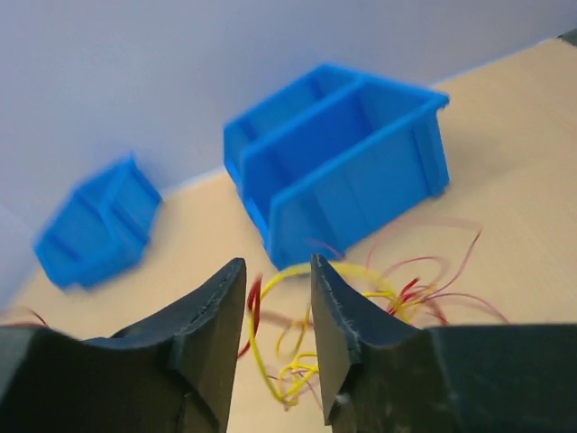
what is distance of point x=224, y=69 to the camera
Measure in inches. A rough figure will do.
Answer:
Looks like 24 inches.
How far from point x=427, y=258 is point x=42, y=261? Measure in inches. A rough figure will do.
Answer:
They're about 23 inches apart.
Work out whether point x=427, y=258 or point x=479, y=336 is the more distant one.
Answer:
Point x=427, y=258, it's more distant.
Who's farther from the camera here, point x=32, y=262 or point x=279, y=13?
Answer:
The farther one is point x=32, y=262.
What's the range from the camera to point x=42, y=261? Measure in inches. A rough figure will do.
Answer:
Close to 23 inches.
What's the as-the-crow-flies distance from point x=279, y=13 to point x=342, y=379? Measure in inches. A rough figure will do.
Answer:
About 24 inches.
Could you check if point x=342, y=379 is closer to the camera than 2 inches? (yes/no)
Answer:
no
